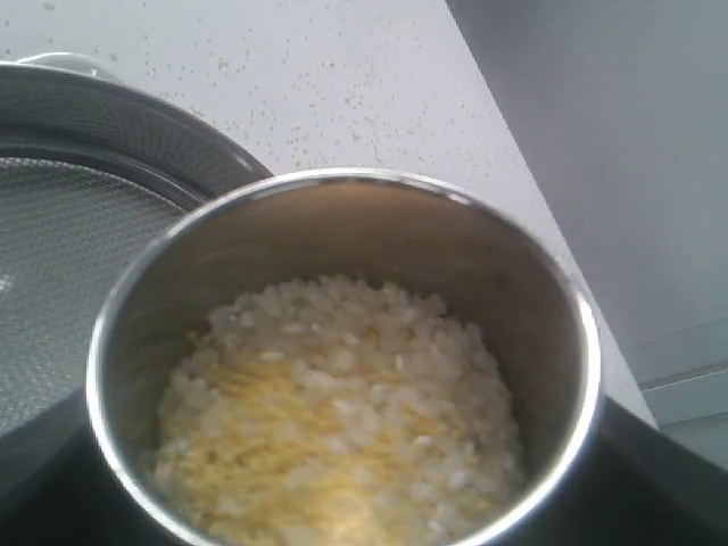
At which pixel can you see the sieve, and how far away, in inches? (x=102, y=126), 9.4 inches
